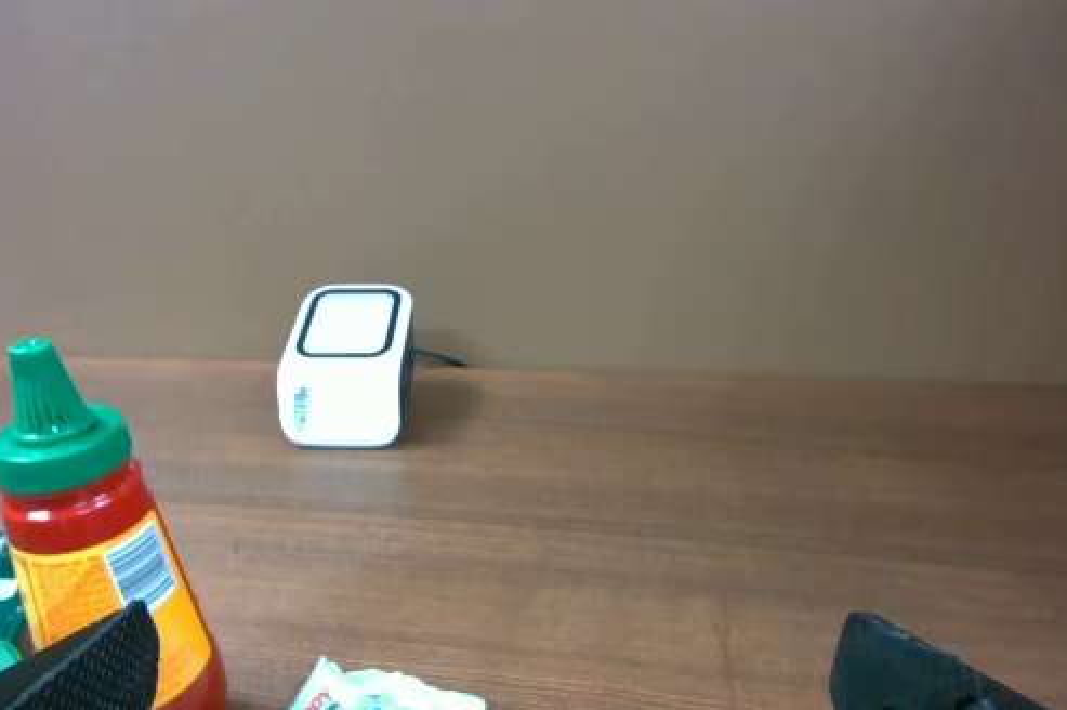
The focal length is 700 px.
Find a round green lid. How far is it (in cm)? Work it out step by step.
Location: (61, 444)
Edge pixels: (60, 362), (60, 490)
Apparent size = 490 − 362 = 128 px
True size ≈ 4.1 cm
Depth = focal length × true size / apparent size = 700 × 4.1 / 128 = 22.4 cm
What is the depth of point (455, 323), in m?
0.631
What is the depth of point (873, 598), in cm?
36.6
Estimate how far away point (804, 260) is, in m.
0.571
